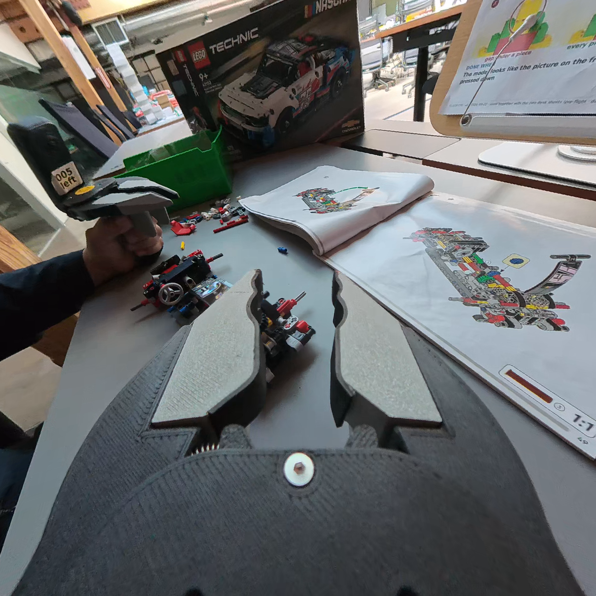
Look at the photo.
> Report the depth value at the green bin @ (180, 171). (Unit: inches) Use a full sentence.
Along the camera's viewing axis, the green bin @ (180, 171) is 20.0 inches out.
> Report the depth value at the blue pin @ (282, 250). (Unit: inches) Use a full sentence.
Along the camera's viewing axis, the blue pin @ (282, 250) is 13.2 inches out.
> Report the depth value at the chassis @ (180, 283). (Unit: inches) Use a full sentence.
Along the camera's viewing axis, the chassis @ (180, 283) is 11.0 inches out.
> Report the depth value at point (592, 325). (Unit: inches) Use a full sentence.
Along the camera's viewing axis, point (592, 325) is 6.7 inches out.
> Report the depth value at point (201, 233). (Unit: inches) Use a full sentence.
Along the camera's viewing axis, point (201, 233) is 17.8 inches out.
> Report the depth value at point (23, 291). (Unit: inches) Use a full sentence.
Along the camera's viewing axis, point (23, 291) is 13.9 inches out.
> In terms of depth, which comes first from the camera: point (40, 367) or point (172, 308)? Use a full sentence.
Measured from the camera, the closer of point (40, 367) and point (172, 308) is point (172, 308).
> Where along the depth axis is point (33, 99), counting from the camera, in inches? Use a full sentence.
The z-distance from the camera to point (33, 99) is 183.9 inches.
